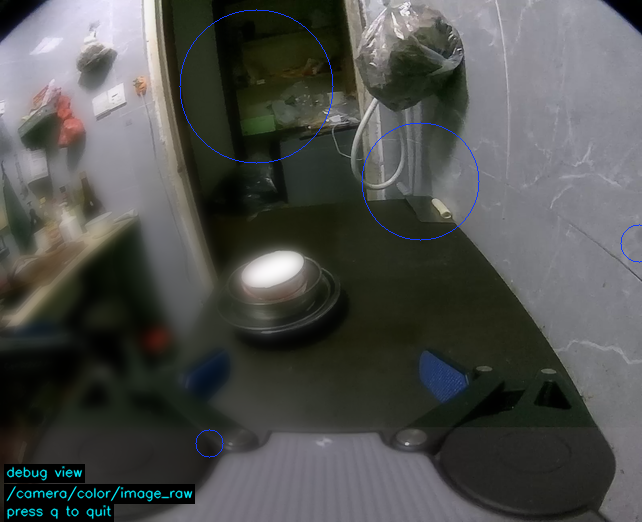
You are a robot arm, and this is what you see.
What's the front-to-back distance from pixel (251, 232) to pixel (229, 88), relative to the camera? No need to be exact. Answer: 113 cm
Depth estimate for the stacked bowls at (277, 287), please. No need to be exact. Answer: 35 cm
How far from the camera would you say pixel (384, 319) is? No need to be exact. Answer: 39 cm
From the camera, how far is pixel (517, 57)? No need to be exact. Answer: 25 cm
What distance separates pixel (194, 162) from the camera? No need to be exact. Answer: 109 cm
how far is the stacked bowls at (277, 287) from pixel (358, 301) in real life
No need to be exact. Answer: 13 cm
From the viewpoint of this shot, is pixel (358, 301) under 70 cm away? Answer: Yes
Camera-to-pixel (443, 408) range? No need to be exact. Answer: 7 cm
